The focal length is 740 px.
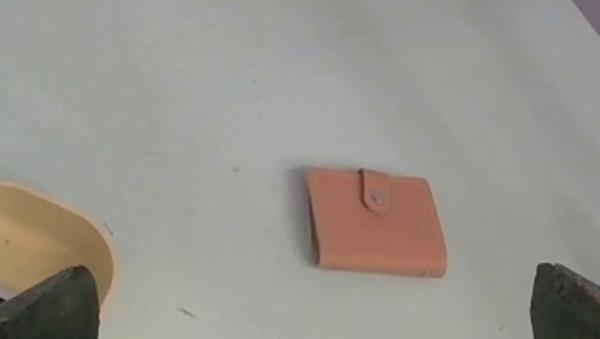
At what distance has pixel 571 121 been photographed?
73.5 centimetres

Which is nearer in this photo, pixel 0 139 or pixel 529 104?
pixel 0 139

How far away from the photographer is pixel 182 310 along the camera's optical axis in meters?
0.459

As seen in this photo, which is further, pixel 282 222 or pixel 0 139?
pixel 282 222

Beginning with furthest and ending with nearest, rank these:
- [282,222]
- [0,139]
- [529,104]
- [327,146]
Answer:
[529,104] > [327,146] > [282,222] > [0,139]

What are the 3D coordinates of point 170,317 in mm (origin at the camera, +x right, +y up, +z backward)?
(-79, -91, -454)

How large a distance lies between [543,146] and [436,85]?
122 millimetres

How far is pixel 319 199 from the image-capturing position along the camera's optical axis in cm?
52.7

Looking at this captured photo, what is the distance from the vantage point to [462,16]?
0.743m

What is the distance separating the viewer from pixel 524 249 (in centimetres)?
61.6

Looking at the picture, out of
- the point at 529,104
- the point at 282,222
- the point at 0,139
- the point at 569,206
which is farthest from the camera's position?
the point at 529,104

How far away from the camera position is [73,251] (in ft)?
1.409

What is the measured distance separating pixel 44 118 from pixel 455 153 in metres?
0.337

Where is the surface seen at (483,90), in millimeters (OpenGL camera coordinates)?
(173, 74, -698)

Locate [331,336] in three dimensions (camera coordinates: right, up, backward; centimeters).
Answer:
(2.1, -11.2, -49.5)

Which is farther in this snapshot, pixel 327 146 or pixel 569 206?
pixel 569 206

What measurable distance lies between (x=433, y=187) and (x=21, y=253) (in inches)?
12.78

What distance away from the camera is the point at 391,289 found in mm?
536

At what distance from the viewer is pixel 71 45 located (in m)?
0.524

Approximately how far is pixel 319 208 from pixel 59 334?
1.313ft

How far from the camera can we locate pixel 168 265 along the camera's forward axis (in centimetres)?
47.1

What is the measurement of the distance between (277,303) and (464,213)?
0.647 ft

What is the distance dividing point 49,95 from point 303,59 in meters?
0.211
